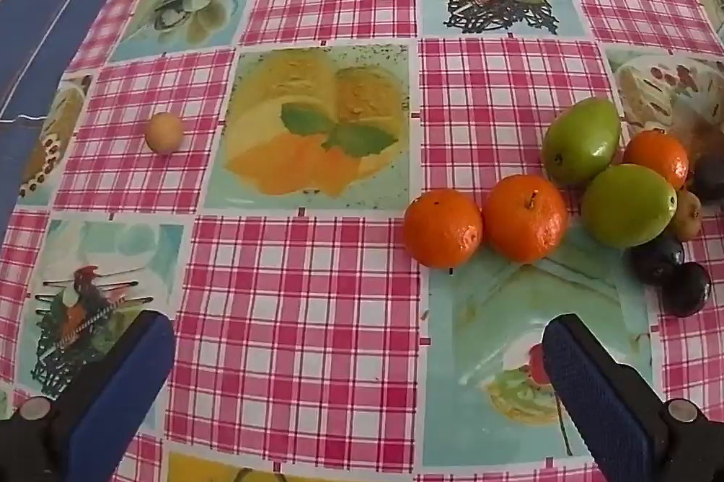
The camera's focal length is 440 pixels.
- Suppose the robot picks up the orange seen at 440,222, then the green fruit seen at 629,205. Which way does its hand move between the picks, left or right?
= right
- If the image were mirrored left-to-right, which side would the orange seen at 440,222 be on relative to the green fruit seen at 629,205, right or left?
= right
